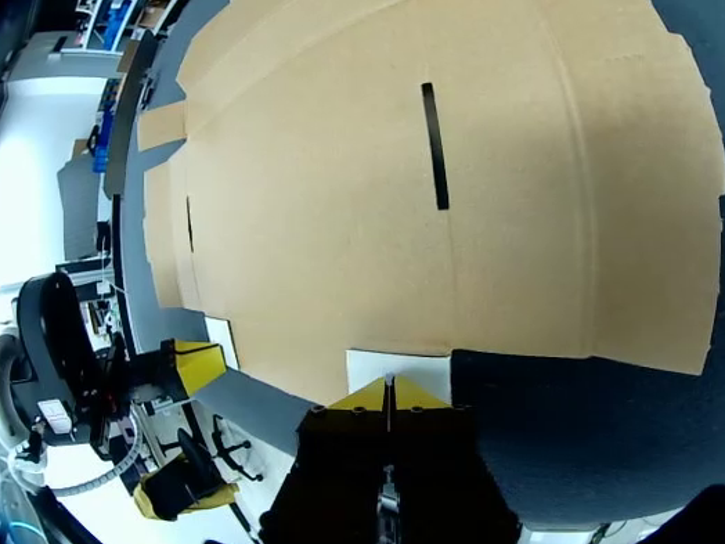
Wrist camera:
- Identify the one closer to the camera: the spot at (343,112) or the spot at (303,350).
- The spot at (343,112)
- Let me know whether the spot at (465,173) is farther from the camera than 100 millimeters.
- Nope
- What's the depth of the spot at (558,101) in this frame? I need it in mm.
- Roughly 62 millimeters
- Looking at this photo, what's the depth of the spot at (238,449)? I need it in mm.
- Roughly 1903 millimeters
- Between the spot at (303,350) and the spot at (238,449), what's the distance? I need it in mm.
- Roughly 2460 millimeters
